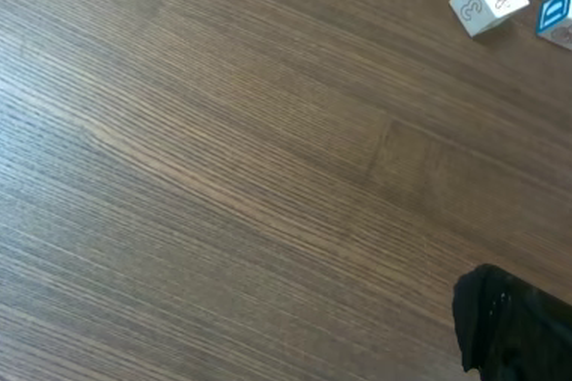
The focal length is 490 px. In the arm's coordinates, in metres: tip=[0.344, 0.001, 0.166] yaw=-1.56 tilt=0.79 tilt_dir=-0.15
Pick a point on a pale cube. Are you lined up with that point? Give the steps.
Pale cube: at (488, 2)
Going straight down, the gripper lands at: (179, 284)
Offset right in the image: about 0.189 m
Offset up in the image: about 0.173 m
Image right, in the arm's axes = (cos(yaw), sin(yaw)) = (cos(-1.56), sin(-1.56)) = (0.011, -1.000)
Image up, in the arm's axes = (-sin(yaw), cos(yaw)) = (1.000, 0.011)
Move = offset right * image right + offset up * image up = 0.189 * (0.011, -1.000) + 0.173 * (1.000, 0.011) = (0.175, -0.187) m
Goal = tip + move = (0.344, 0.001) + (0.175, -0.187) = (0.519, -0.186) m
Length of the move = sqrt(0.175^2 + (-0.187)^2) = 0.256 m
Lined up (within 0.02 m)? 0.256 >= 0.02, so no
